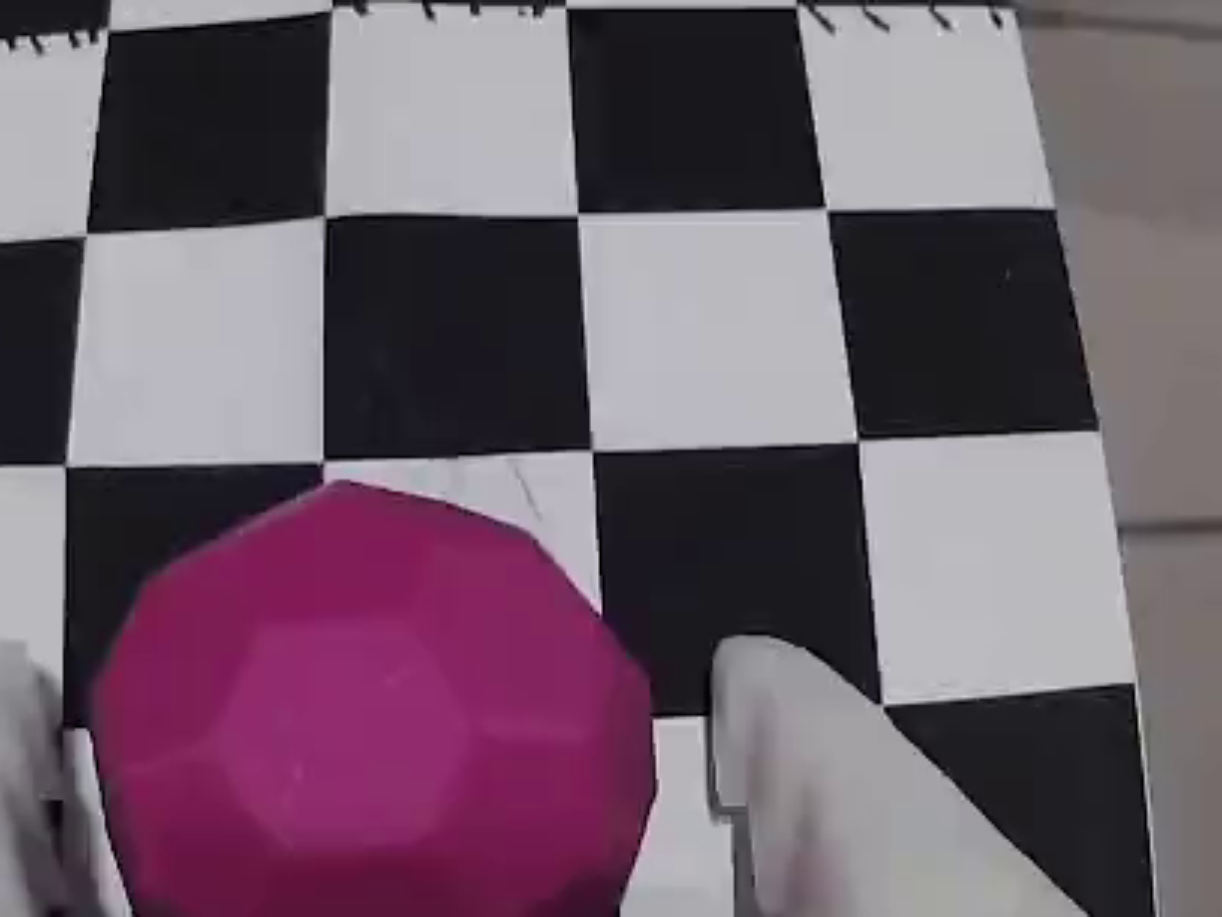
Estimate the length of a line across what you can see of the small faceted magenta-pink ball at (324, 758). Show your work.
Actual size ≈ 3.1 cm
Edges: (100, 779), (649, 730)
Size in pixels = sqrt((649 - 100)^2 + (779 - 730)^2) = 551 px
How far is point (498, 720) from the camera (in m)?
0.084
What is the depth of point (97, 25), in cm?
13.5
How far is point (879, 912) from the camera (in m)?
0.085
